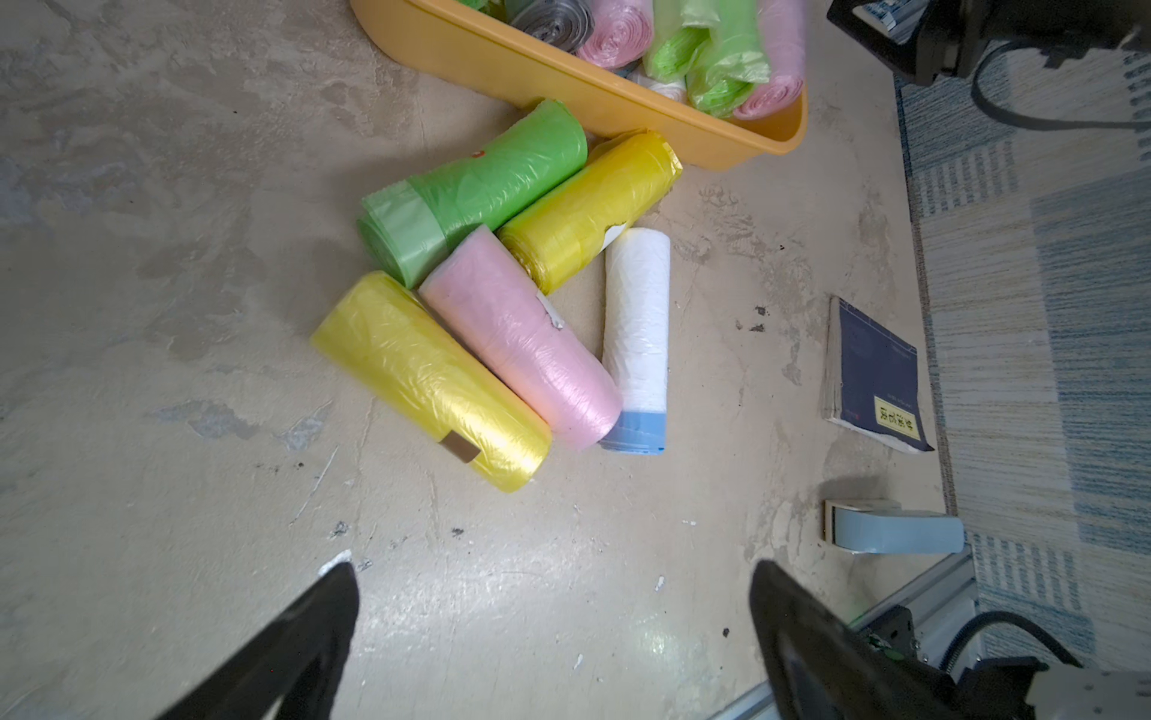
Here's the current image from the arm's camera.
- I need the length of the yellow roll at pixel <377, 336>.
A) 3.4 cm
B) 12.5 cm
C) 6.5 cm
- B
- depth from camera for the green plastic roll at pixel <421, 216>
A) 14.4 cm
B) 20.6 cm
C) 29.5 cm
D) 10.1 cm
- B
- How far from the camera would you say the pink roll at pixel <489, 303> is?
A) 14.4 cm
B) 21.2 cm
- B
